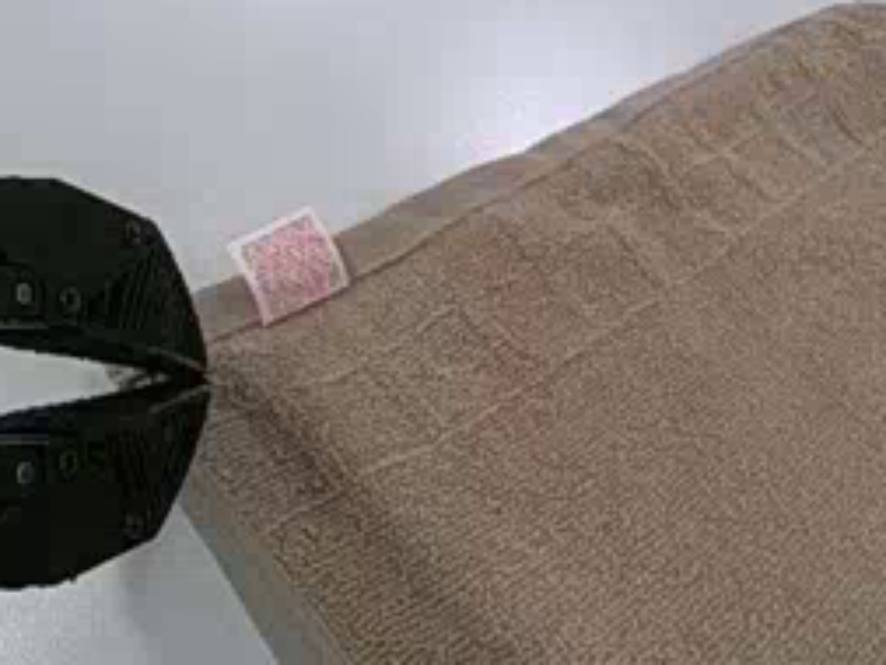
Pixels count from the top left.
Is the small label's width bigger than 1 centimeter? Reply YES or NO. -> YES
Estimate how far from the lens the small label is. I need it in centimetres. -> 22.7 centimeters
